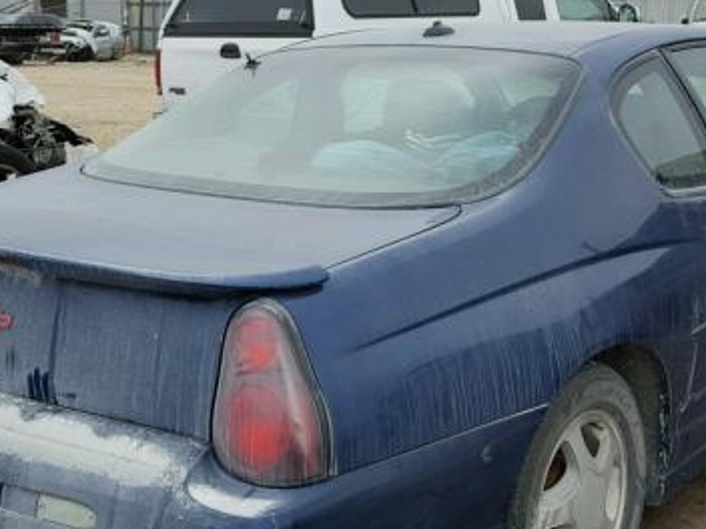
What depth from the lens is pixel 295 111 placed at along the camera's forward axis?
10.8ft

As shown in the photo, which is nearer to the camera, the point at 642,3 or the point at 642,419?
the point at 642,419

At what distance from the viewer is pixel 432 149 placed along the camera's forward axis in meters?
2.91

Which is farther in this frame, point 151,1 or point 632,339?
point 151,1

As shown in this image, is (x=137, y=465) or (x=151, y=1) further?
(x=151, y=1)

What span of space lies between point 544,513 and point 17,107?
5.12m

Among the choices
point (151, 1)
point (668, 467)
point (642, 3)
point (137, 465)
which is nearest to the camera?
point (137, 465)

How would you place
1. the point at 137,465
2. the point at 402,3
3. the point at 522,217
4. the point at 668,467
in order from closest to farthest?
the point at 137,465, the point at 522,217, the point at 668,467, the point at 402,3

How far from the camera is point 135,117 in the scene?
16683mm

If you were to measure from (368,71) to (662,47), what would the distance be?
88 centimetres

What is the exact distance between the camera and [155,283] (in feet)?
7.04

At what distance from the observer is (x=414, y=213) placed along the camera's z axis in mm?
2511

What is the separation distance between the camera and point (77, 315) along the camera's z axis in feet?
7.46

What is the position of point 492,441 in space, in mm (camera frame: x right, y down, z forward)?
(281, 357, 2295)

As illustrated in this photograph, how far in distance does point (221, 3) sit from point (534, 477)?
763 cm

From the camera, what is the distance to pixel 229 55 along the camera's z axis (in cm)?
900

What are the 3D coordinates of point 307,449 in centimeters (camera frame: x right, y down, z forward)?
(-8, 33, 202)

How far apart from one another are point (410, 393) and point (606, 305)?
68 centimetres

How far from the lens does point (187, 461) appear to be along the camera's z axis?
2.08 metres

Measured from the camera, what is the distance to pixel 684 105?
3287mm

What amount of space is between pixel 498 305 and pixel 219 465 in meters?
0.68

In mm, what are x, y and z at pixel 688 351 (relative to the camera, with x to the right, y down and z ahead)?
(872, 226, 2942)

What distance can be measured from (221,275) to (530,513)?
890 mm
